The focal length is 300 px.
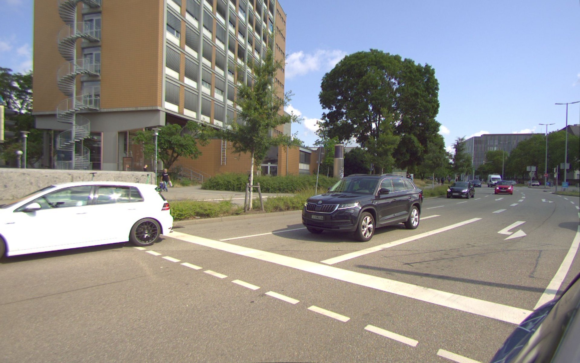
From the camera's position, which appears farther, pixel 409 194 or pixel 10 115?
pixel 10 115

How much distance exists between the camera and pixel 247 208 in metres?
12.8

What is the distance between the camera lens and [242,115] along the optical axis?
1196 centimetres

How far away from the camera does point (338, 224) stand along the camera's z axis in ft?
23.1

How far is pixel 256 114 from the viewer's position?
11.7m

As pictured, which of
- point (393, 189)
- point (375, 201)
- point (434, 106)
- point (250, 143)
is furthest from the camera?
point (434, 106)

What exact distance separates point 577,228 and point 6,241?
47.0 feet

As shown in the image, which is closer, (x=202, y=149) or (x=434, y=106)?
(x=202, y=149)

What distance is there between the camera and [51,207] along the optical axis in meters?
6.80

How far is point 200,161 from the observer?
1328 inches

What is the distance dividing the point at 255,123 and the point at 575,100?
51.9 metres

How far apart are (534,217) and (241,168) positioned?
25.8m

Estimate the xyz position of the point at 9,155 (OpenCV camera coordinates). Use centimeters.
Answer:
(-3181, -252, 3445)

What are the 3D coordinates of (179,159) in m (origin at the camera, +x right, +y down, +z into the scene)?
(-12.11, -1.98, 34.18)

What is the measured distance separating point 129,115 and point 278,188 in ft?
62.4

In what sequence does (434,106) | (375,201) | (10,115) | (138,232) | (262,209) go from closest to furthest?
(138,232), (375,201), (262,209), (434,106), (10,115)

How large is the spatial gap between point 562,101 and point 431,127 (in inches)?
830

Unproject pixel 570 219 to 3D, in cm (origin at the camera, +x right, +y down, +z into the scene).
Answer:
(1091, 151, 1149)

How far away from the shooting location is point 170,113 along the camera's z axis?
32.6 metres

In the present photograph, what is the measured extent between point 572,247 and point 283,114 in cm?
1000

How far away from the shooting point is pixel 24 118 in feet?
165

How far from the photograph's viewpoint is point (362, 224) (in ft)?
24.0

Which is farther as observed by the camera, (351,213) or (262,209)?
(262,209)
